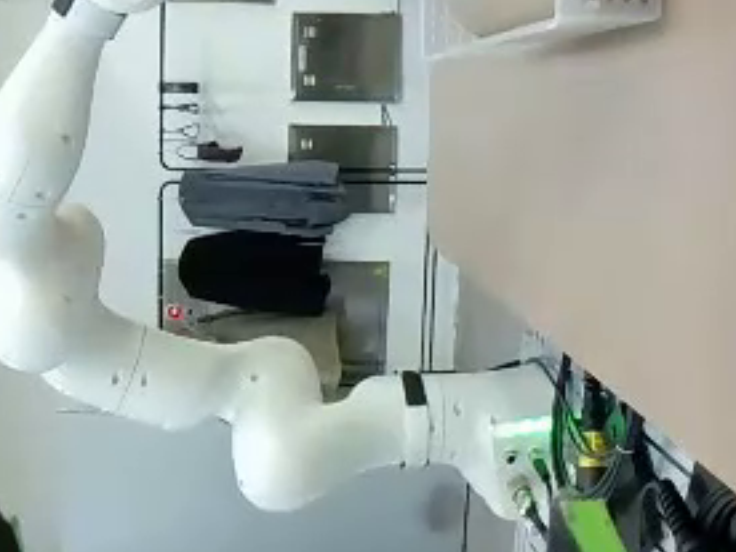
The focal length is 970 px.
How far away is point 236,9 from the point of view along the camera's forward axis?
161.36 inches

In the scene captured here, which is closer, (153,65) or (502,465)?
(502,465)

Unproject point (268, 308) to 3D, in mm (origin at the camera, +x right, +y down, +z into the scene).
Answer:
(-439, 143, 4244)

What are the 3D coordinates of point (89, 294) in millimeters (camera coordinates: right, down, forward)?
(-288, 21, 974)

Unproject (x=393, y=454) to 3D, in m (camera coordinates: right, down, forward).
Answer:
(0.030, 0.204, 1.091)

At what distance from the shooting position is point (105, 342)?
99.0cm

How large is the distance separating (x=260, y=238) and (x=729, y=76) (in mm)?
3764

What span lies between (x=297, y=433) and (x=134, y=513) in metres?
3.212

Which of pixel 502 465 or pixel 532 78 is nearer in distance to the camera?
pixel 532 78

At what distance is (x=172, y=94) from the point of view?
4.100 m

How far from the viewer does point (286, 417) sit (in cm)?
105.4

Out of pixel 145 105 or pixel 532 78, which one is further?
pixel 145 105

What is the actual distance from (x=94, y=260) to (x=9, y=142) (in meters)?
0.185

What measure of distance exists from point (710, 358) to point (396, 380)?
0.648 m

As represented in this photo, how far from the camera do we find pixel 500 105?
3.004 ft

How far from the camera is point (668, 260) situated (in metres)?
0.556

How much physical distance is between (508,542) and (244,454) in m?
2.802

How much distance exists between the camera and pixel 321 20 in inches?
163.88

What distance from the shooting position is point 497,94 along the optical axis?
3.051 feet

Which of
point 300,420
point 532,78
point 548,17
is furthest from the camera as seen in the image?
point 300,420

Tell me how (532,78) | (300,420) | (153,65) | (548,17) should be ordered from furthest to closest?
(153,65), (300,420), (532,78), (548,17)

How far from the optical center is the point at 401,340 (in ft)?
14.563

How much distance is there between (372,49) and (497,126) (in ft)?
11.136
